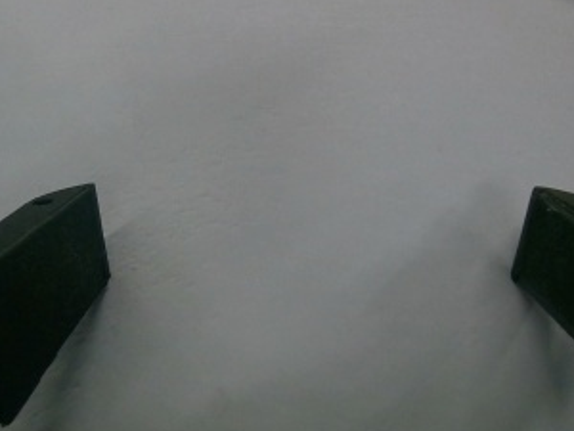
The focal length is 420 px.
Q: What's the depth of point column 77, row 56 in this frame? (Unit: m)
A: 0.121 meters
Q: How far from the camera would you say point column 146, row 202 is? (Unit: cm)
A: 10.3 centimeters
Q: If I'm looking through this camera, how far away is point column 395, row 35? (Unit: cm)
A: 12.8 centimeters
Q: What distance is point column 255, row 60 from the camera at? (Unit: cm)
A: 12.2 centimeters
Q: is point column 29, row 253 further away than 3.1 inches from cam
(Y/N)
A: N
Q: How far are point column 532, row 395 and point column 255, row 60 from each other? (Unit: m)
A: 0.109 meters
